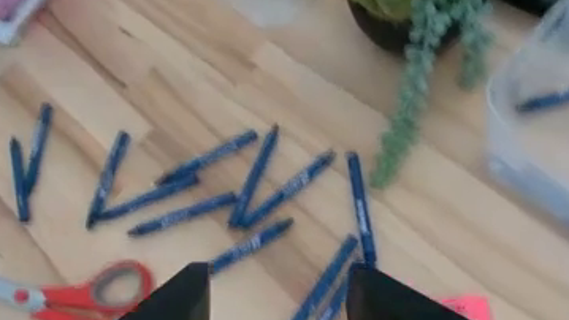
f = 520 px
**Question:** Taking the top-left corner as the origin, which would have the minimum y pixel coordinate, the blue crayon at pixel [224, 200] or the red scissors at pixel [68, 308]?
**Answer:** The blue crayon

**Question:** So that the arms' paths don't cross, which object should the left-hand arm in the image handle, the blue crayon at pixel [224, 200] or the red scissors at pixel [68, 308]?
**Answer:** The red scissors

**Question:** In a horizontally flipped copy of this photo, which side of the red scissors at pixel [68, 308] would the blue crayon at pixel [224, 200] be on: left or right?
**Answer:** Left

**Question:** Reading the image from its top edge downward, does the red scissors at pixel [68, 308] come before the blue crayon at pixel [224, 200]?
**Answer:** No

